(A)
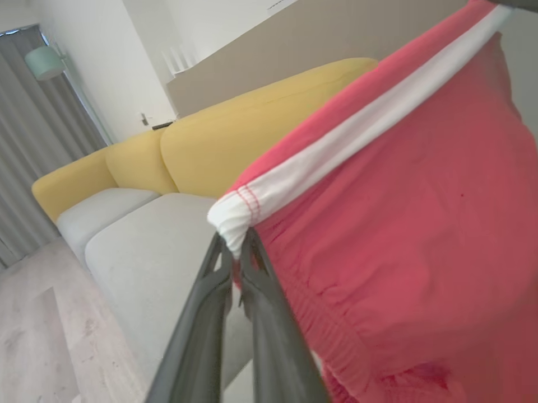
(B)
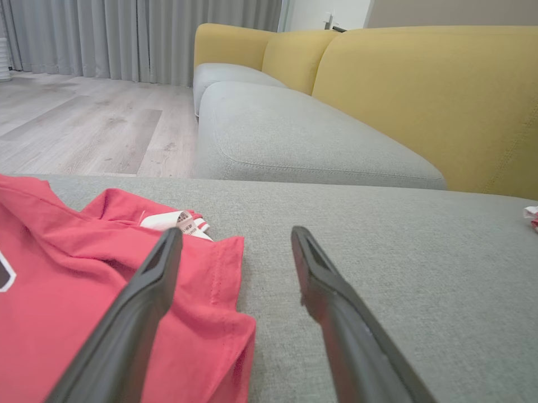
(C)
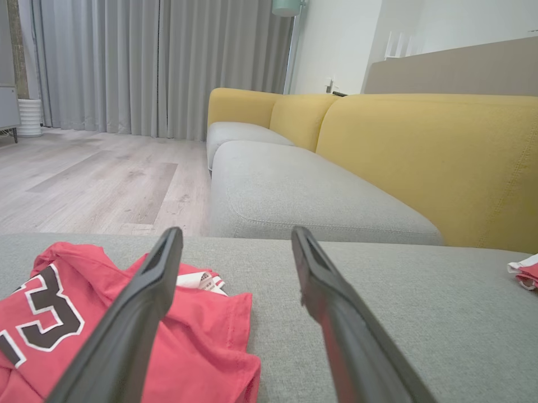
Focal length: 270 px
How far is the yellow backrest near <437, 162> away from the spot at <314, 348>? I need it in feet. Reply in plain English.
Straight-line distance, the yellow backrest near <437, 162> to the spot at <314, 348>: 2.6 feet.
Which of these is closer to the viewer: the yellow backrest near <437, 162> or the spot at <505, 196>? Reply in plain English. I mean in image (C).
Looking at the yellow backrest near <437, 162> and the spot at <505, 196>, what sits nearer the lens is the spot at <505, 196>.
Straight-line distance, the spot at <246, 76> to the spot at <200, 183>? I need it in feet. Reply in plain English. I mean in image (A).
The spot at <246, 76> and the spot at <200, 183> are 1.7 feet apart.
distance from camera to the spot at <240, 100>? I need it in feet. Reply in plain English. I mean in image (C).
Along the camera's viewing axis, the spot at <240, 100> is 8.8 feet out.
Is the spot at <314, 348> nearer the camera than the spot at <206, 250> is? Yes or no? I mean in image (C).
yes
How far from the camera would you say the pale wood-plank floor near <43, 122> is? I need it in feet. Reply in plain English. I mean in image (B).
Looking through the camera, the pale wood-plank floor near <43, 122> is about 4.7 feet away.
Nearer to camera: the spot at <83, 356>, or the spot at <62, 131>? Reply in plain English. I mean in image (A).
From the camera's viewpoint, the closer of the spot at <83, 356> and the spot at <62, 131> is the spot at <83, 356>.
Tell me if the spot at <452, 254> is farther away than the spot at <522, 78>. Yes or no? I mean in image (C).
no
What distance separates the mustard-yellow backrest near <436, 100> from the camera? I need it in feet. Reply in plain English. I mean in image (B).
The image puts the mustard-yellow backrest near <436, 100> at a depth of 2.6 feet.
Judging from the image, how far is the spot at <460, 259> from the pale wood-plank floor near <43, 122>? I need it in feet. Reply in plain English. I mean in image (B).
The actual distance between the spot at <460, 259> and the pale wood-plank floor near <43, 122> is close to 6.4 feet.
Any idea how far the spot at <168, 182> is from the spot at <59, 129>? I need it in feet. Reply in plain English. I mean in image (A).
In the real scene, the spot at <168, 182> and the spot at <59, 129> are separated by 7.0 feet, point to point.
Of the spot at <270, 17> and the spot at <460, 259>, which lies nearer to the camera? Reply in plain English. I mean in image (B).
Looking at the spot at <270, 17> and the spot at <460, 259>, the camera sits closer to the spot at <460, 259>.
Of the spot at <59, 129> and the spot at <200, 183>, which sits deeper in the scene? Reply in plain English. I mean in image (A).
Looking at the spot at <59, 129> and the spot at <200, 183>, the one further back is the spot at <59, 129>.
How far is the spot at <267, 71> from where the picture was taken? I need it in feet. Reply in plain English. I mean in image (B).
The camera's distance to the spot at <267, 71> comes out to 7.7 feet.
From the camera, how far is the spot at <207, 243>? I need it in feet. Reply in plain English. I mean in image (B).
Seen from the camera, the spot at <207, 243> lies at a depth of 0.6 feet.
